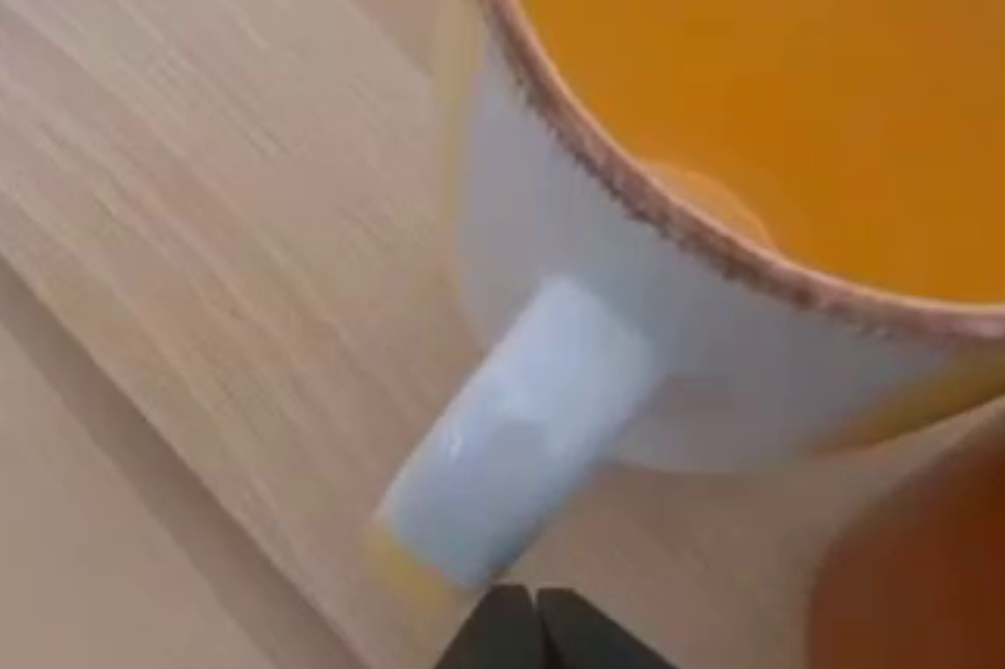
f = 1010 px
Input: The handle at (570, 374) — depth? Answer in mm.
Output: 103 millimeters.
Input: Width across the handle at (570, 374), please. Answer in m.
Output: 0.016 meters.
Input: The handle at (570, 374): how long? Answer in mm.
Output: 35 millimeters.
